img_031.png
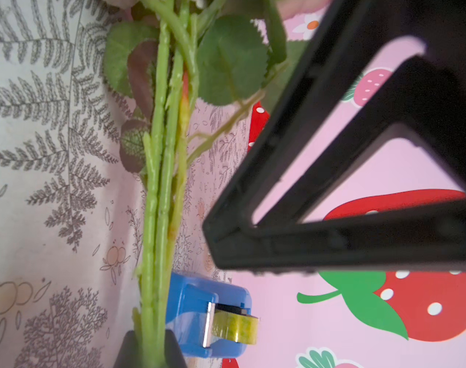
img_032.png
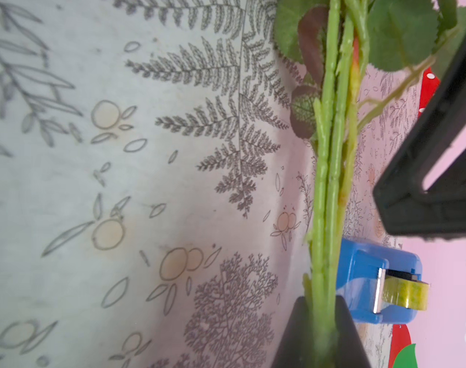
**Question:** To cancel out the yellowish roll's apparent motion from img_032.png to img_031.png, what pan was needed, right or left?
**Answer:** Left.

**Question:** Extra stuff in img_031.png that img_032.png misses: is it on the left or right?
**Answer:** Right.

